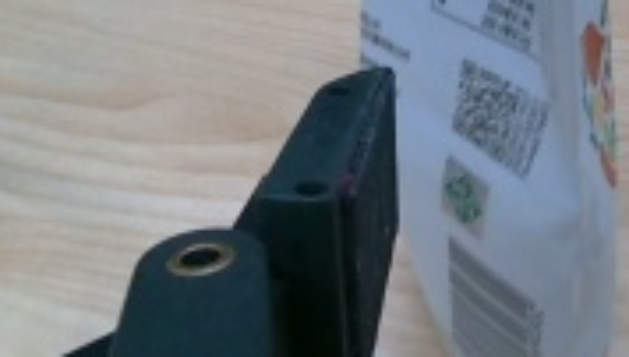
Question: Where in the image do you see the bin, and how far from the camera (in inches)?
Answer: I can't tell, because I don't see any bin.

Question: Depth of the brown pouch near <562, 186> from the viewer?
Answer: There isn't a brown pouch in this view.

